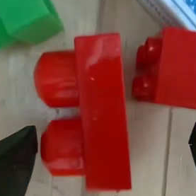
1. How far from the green brick located at <6, 8> is the smaller red brick located at <172, 68>? No need to be exact. Tell me briefly.
I'd say 7 cm.
2. depth of the larger red brick located at <86, 120>
No need to be exact. Tell me briefly.
It's roughly 9 cm from the lens.
3. Need to know the nearer one: the green brick located at <6, 8> or pixel <30, 93>. Tell me briefly.
The green brick located at <6, 8>, it seems.
4. Please tell me the depth of pixel <52, 66> as seen from the camera. No need to be exact. Tell me briefly.
About 10 cm from the camera.
5. What is the distance between the camera and pixel <85, 163>? No need to be exact. Tell me briefly.
9 cm from the camera.
6. How much greater is the camera distance to pixel <32, 60> than to pixel <148, 47>? No need to be exact. Tell me briefly.
I'd say 2 cm.
7. Say whether pixel <145, 192> sits closer to the lens than the smaller red brick located at <172, 68> does. (Y/N)
N
